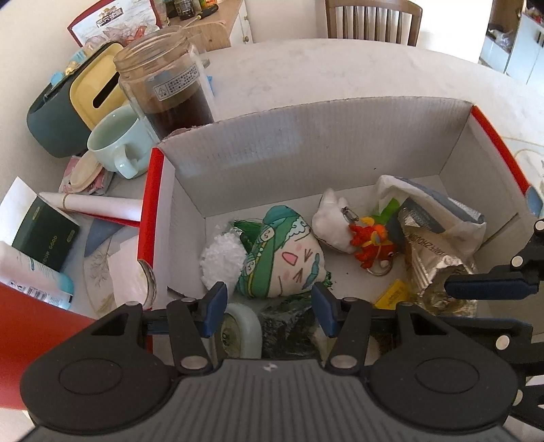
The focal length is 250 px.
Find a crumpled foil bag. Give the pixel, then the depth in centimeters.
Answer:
(432, 252), 14.4 centimeters

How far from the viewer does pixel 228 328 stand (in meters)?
0.174

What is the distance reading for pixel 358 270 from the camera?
8.44 inches

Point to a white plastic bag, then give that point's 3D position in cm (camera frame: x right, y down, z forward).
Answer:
(439, 207), at (13.0, -1.4, 16.4)

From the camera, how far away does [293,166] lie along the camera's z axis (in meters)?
0.215

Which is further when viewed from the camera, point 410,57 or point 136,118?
point 410,57

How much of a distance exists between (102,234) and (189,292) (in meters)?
0.185

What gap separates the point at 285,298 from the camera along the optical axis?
0.193 metres

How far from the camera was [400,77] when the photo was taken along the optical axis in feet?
1.141

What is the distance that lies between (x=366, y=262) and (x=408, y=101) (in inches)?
5.39

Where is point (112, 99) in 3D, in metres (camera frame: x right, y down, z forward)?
(-0.262, -0.213, 0.328)

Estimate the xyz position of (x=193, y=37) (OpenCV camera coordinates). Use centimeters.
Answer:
(-17.5, -43.5, 44.8)

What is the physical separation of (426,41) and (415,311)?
1441 millimetres

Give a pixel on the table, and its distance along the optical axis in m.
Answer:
(340, 68), 0.371 m

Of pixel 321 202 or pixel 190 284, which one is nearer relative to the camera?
pixel 190 284

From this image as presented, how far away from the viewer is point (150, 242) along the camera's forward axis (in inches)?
5.42

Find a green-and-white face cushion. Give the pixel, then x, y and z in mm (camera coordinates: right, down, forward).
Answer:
(286, 255), at (12, 21, 186)

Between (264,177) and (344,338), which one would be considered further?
(264,177)

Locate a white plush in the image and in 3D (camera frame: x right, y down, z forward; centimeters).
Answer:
[332, 221], at (4.9, -0.4, 19.8)

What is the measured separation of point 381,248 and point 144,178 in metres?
0.290

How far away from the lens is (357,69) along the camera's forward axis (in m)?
0.366

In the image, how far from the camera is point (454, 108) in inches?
6.32

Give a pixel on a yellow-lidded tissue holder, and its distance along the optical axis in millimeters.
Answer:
[68,102], 238 millimeters
